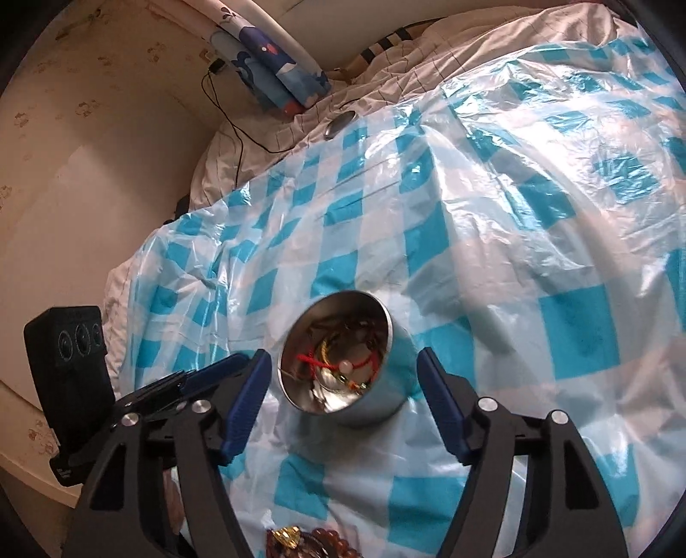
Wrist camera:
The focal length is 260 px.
Let me know the depth of the tin at (343, 361). -> 20.6 cm
Let me know the depth of the surface at (146, 219). -> 70.7 cm
Let me know the depth of the surface at (191, 472). -> 4.4 cm
Let me know the depth of the surface at (227, 224). -> 57.0 cm
Let me know the depth of the surface at (516, 446). -> 5.9 cm
Let me know the depth of the surface at (279, 439). -> 21.4 cm
At what distance from the camera does the surface at (211, 313) appear? -> 43.4 cm
Can you tell how far the surface at (365, 236) is from the camera? -> 28.8 cm
